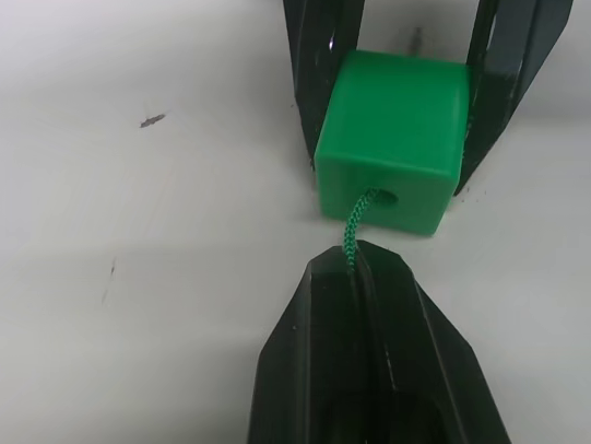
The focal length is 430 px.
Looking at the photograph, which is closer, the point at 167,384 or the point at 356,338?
the point at 356,338

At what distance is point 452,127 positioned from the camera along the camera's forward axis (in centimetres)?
8.5

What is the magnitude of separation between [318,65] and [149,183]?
0.055 m

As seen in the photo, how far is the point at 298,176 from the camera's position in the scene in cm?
11.1

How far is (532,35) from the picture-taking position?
8.3cm

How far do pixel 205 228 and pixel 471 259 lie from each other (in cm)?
6.4

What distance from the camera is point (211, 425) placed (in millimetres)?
85

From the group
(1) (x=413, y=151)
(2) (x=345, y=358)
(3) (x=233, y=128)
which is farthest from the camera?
(3) (x=233, y=128)

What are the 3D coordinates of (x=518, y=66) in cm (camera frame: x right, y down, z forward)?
(4.5, -3.2, 8.4)

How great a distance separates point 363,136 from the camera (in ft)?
0.283

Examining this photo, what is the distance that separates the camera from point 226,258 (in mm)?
102

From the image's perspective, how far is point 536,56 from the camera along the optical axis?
0.277ft

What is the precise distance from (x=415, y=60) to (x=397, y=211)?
34 millimetres

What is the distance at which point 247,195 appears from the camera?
11.0 cm

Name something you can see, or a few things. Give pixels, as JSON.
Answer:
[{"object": "green lace", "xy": [354, 225]}]

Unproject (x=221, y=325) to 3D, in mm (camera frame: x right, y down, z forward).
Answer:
(-16, 23, 95)

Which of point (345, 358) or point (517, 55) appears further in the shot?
point (517, 55)
